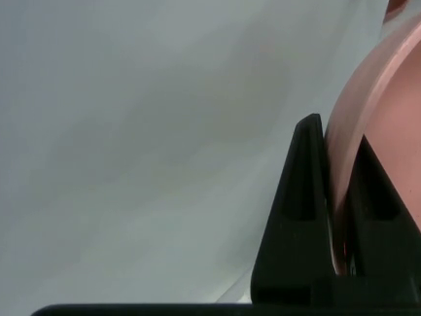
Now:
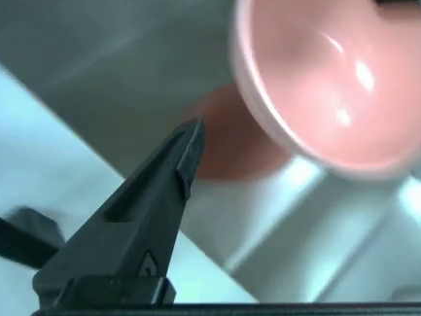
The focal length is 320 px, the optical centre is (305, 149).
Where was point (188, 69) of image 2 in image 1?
out of view
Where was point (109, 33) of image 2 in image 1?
out of view
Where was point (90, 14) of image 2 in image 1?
out of view
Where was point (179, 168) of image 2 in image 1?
on the gripper
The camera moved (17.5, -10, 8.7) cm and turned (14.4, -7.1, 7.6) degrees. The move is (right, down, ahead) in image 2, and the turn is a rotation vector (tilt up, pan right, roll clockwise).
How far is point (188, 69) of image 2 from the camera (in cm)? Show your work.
Match in image 1: out of view, so can't triangulate
Depth ≈ 47.2 cm
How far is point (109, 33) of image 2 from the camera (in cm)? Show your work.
Match in image 1: out of view, so can't triangulate
Depth ≈ 53.5 cm
